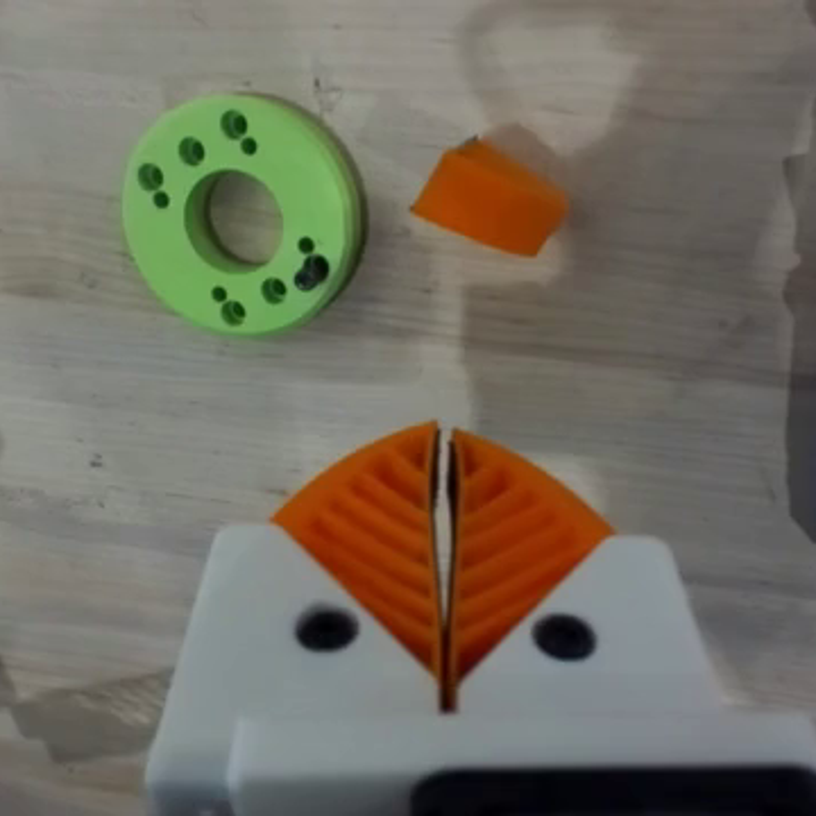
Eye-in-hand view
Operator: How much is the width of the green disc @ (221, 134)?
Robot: 8.9 cm
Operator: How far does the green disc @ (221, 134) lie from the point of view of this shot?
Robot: 29.3 cm
